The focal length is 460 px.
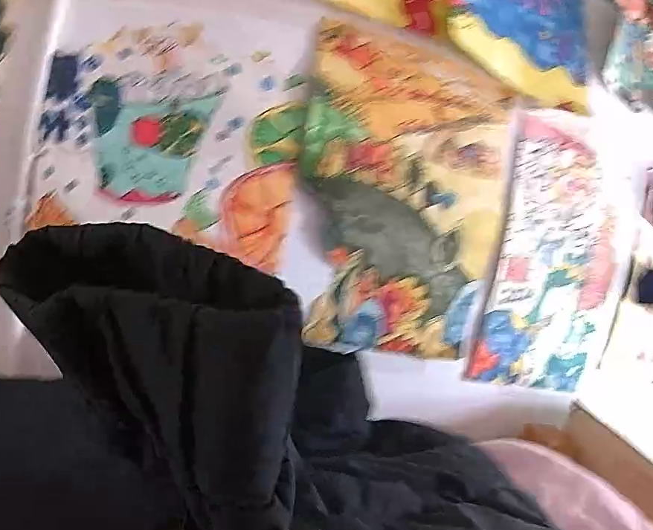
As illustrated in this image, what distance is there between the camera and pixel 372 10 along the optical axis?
45.1cm

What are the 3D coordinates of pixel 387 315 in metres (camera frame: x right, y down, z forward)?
(0.073, 0.058, 0.536)

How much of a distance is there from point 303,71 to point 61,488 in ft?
1.428

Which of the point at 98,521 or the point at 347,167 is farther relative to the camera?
the point at 347,167

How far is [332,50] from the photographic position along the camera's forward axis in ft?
1.496

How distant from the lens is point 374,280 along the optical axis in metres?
0.520

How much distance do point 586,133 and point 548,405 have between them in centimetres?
42.6

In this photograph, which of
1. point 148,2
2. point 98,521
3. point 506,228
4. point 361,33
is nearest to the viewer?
point 98,521

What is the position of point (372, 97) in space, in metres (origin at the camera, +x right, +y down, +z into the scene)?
(0.055, -0.184, 0.477)

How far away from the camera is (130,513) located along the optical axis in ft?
0.787

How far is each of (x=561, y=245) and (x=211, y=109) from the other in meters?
0.488

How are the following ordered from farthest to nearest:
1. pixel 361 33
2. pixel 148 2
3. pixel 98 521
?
pixel 361 33, pixel 148 2, pixel 98 521

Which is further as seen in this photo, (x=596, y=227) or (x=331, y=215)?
(x=596, y=227)

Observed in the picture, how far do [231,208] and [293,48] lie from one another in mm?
184

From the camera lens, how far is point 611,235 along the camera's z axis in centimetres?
63.4

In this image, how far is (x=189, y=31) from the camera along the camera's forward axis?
1.331 ft

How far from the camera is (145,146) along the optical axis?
1.337 ft

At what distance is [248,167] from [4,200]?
9.57 inches

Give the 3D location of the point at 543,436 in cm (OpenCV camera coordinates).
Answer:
(34.3, 23.6, 61.0)

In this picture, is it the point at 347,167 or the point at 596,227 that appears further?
the point at 596,227

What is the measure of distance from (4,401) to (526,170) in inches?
24.61

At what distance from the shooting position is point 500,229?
55.9 centimetres

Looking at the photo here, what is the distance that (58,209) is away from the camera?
0.379m
